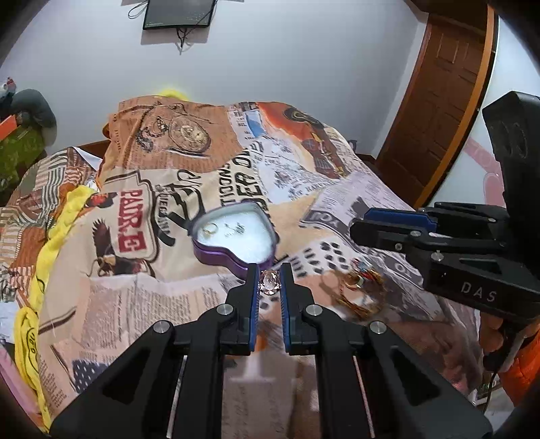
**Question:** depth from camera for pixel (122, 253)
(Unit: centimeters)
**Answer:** 20 cm

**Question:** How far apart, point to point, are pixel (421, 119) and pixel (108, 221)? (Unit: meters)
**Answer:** 2.22 m

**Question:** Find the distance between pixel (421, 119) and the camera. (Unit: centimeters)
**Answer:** 140 cm

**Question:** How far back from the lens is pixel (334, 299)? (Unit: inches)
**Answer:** 7 in

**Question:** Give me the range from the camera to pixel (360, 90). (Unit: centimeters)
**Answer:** 147 cm

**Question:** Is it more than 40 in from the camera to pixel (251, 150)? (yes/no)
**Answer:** No

